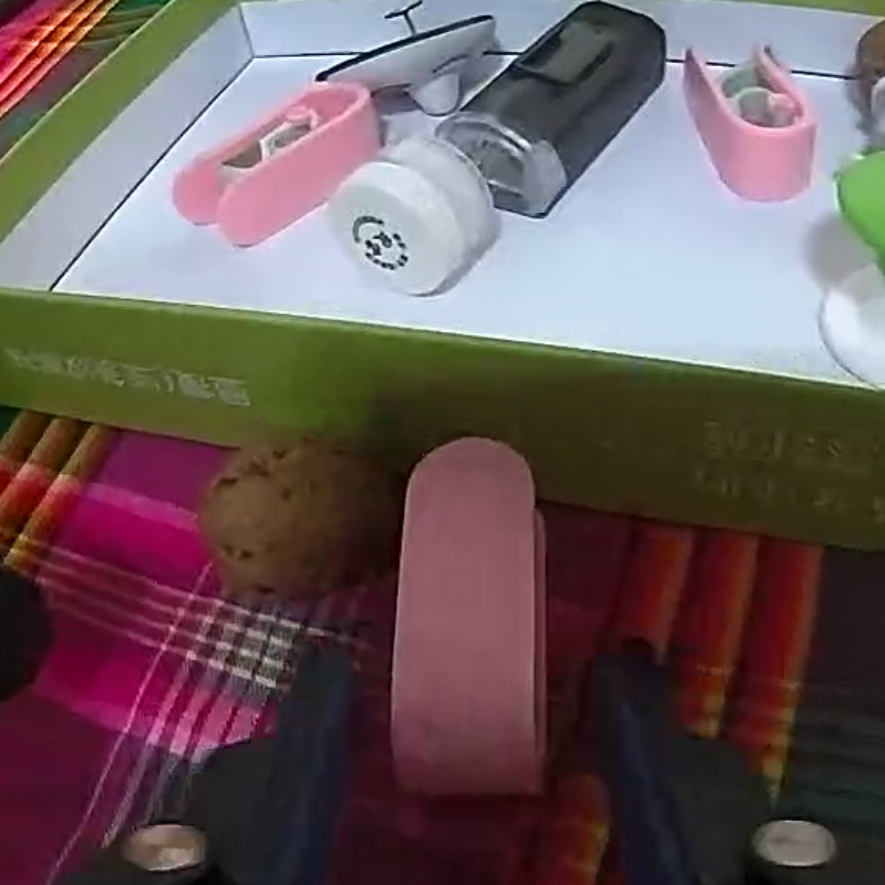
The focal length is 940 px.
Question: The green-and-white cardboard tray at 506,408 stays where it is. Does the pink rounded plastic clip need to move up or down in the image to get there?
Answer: up

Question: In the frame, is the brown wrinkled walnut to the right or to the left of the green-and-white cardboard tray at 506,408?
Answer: left

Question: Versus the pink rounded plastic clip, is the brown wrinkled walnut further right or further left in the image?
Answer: left

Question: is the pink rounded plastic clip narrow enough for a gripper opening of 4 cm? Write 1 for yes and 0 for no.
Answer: 1

